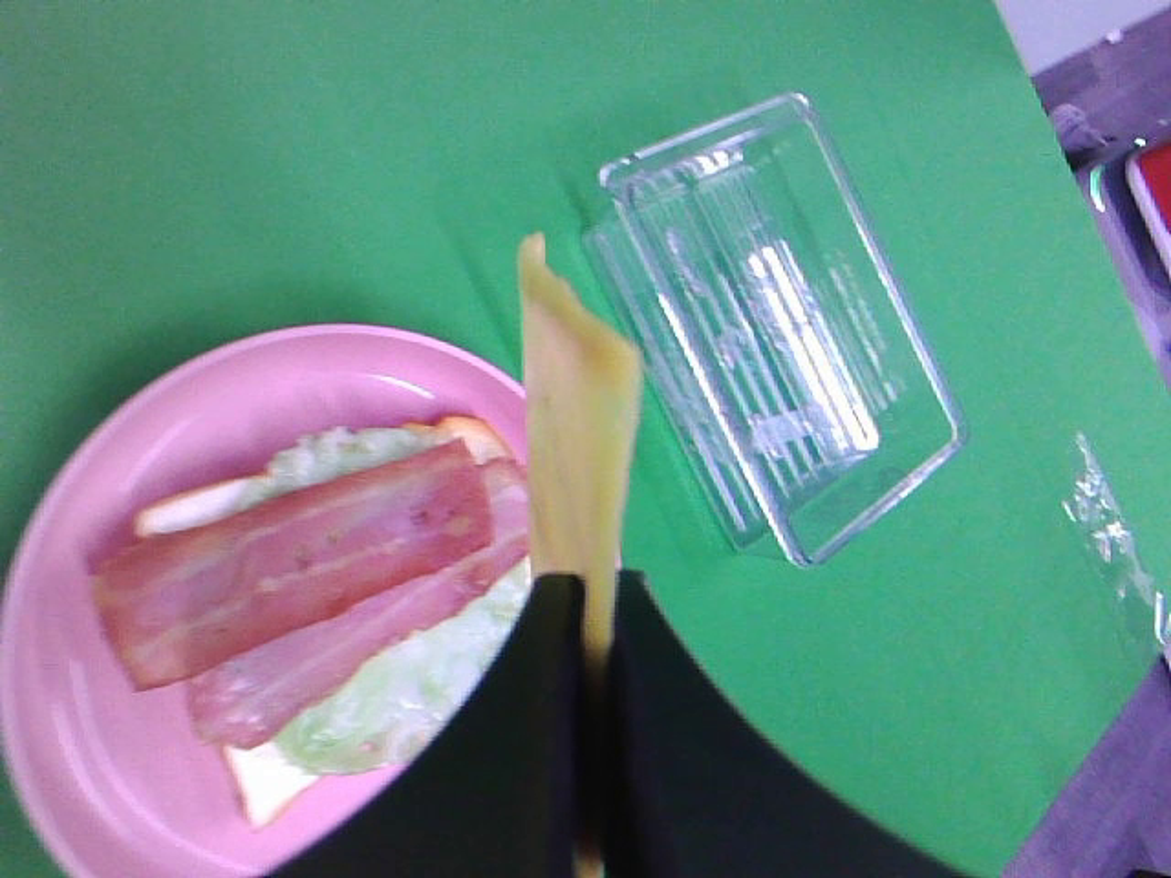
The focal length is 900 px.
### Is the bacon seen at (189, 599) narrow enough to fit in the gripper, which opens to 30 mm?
nope

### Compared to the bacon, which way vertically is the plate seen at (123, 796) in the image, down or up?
down

